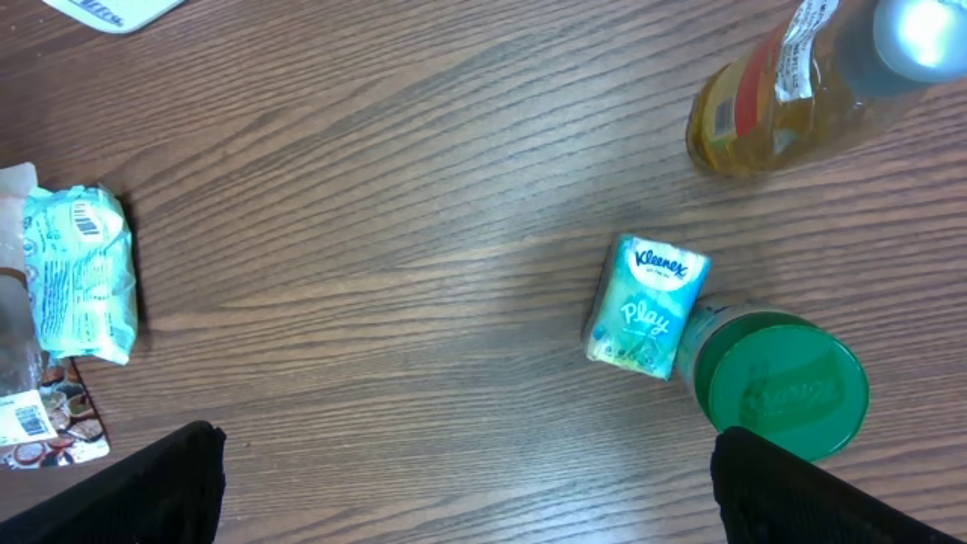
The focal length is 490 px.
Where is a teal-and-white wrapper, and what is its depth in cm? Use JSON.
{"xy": [653, 278], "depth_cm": 26.6}
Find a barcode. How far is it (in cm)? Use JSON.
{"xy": [727, 108], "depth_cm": 22.0}
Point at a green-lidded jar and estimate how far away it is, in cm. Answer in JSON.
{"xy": [774, 377], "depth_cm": 21.4}
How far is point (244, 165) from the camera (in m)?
0.332
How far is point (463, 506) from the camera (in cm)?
33.5
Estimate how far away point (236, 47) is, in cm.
32.3
